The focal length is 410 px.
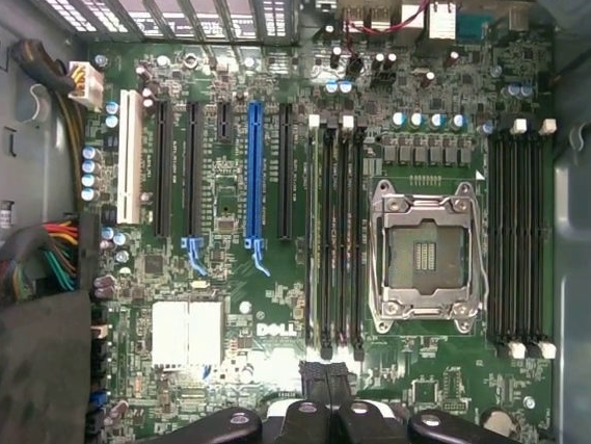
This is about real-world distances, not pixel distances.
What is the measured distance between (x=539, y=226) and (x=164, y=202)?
25.5 centimetres

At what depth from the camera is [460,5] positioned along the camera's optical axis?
25.8 centimetres

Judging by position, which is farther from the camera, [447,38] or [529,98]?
[529,98]

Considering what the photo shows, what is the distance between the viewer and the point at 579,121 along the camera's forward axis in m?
0.258

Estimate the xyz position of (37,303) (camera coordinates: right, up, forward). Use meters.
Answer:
(-0.127, -0.040, 0.202)

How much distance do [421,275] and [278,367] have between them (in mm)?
115

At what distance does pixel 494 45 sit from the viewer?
0.919 ft

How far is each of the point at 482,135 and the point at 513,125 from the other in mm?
21

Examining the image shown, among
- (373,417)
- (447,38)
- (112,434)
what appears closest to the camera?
(373,417)

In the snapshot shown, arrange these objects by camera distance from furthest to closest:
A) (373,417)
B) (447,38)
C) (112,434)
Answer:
(112,434)
(447,38)
(373,417)

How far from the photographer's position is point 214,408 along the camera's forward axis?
0.274m

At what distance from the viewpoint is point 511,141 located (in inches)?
10.83

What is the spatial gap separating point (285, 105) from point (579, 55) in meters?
0.190

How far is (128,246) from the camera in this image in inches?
10.89

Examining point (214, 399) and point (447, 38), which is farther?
point (214, 399)

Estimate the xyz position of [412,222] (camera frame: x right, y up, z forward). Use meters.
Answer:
(0.078, 0.000, 0.271)

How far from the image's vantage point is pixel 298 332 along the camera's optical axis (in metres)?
0.276

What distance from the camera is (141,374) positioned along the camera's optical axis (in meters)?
0.275

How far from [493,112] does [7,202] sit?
305 mm

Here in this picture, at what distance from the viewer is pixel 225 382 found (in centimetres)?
27.5

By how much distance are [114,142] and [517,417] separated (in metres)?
0.333

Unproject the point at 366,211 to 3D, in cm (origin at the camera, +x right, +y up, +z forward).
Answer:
(4.8, 0.7, 27.7)
